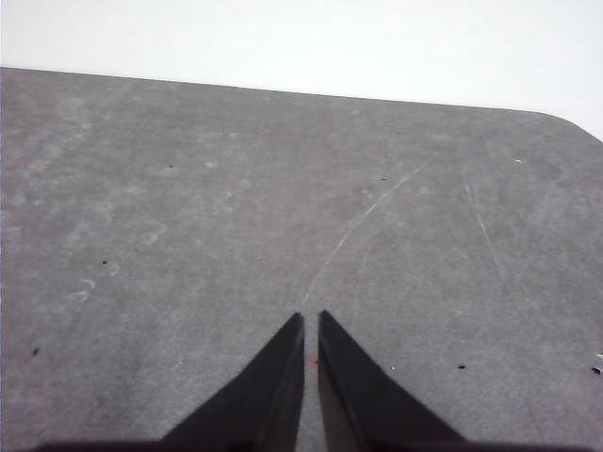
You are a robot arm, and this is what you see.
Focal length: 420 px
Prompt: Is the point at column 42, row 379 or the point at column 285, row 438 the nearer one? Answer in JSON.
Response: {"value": "point at column 285, row 438"}

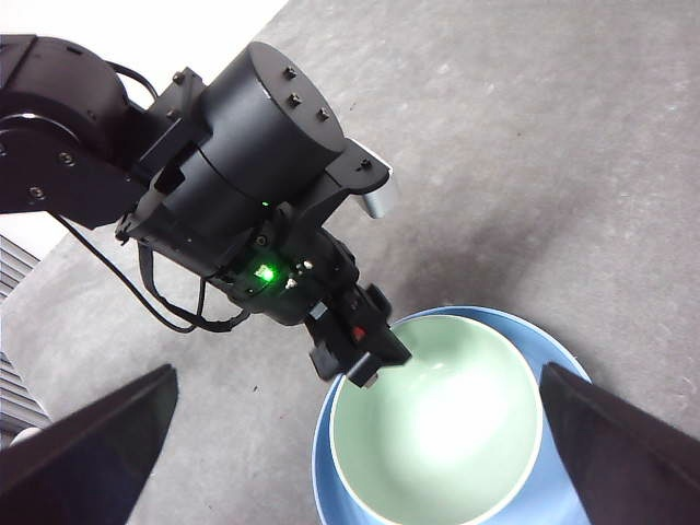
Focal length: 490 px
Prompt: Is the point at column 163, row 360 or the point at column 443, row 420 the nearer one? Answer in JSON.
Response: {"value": "point at column 443, row 420"}

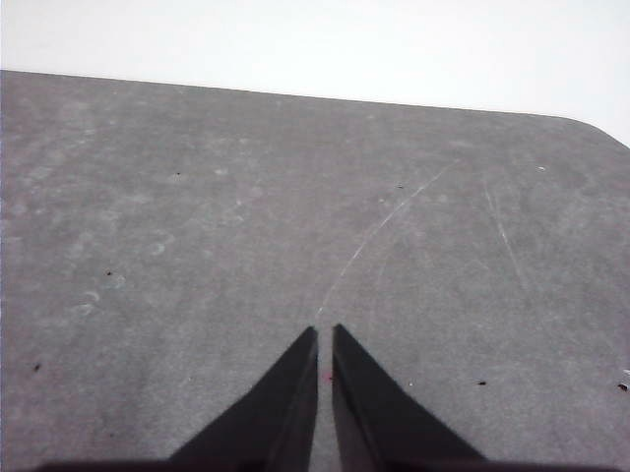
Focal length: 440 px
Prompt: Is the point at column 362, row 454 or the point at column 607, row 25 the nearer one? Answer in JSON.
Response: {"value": "point at column 362, row 454"}

